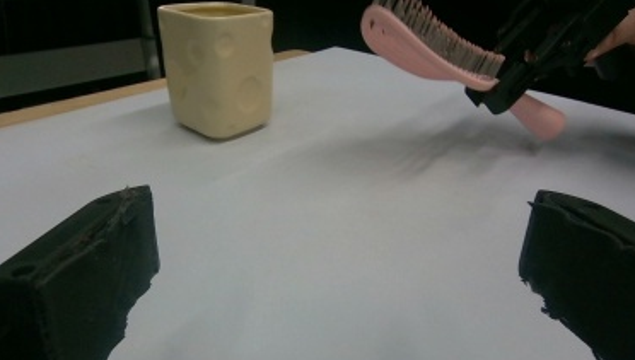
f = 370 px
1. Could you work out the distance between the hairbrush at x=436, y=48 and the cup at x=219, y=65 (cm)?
17.1 cm.
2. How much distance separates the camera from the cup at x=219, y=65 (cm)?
30.8 cm.
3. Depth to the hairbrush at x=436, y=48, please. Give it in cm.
27.2 cm.
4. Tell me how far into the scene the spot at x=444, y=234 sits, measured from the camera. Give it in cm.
25.8 cm.
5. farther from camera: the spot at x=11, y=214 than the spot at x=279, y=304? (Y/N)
Y.
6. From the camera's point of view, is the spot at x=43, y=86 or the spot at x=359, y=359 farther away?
The spot at x=43, y=86.
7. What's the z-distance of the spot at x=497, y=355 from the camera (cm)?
18.0 cm.
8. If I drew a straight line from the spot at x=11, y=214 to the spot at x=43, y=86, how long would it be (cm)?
159.8 cm.
